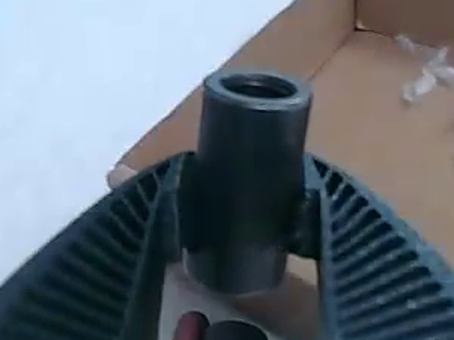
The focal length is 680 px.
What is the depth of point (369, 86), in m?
0.269
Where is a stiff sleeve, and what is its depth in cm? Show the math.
Position in the image: (254, 136)
Edge pixels: (191, 175), (304, 193)
Apparent span = sqrt((304 - 191)^2 + (193 - 175)^2) = 114 px
Real span: about 2.1 cm
Depth = focal length * real span / apparent span = 680 * 2.1 / 114 = 12.5 cm
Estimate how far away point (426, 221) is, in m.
0.217
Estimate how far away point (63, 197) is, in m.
0.250
